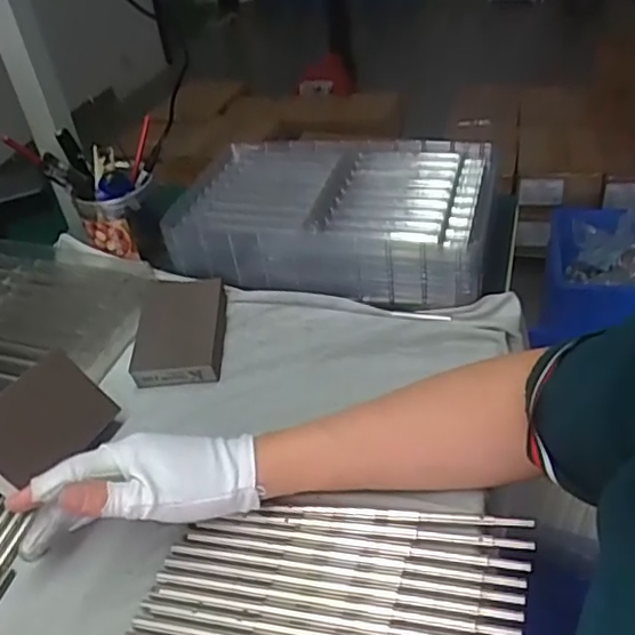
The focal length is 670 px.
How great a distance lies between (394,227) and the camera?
55.5 cm

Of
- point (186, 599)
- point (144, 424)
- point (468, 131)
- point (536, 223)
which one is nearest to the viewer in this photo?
point (186, 599)

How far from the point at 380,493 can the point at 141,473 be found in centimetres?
15.2

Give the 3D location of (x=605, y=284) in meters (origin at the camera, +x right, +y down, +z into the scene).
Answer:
(0.578, -0.065, 1.352)

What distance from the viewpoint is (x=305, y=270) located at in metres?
0.594

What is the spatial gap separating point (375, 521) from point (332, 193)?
30.9cm

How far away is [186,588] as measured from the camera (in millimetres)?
406

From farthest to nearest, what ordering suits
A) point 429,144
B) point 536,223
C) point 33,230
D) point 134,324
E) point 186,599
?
point 536,223 > point 33,230 > point 429,144 > point 134,324 > point 186,599

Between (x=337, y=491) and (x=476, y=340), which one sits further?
(x=476, y=340)

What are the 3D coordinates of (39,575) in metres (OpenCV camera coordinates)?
(-0.177, 0.164, 0.429)

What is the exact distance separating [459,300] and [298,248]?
0.143 m

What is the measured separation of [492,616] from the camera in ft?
1.212

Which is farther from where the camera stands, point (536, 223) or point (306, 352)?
point (536, 223)

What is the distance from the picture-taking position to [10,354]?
0.556 m

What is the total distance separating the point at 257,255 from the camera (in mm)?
587

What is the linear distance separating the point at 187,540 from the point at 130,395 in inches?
6.03

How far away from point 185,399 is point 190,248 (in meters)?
0.139

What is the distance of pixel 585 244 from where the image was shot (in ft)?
4.889

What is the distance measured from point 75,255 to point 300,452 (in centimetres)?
35.0

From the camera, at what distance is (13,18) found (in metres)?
0.573

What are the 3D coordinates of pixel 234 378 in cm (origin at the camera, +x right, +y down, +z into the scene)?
(-6.8, 5.0, 55.3)

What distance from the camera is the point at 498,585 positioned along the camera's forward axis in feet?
1.254

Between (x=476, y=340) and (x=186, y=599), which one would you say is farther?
(x=476, y=340)
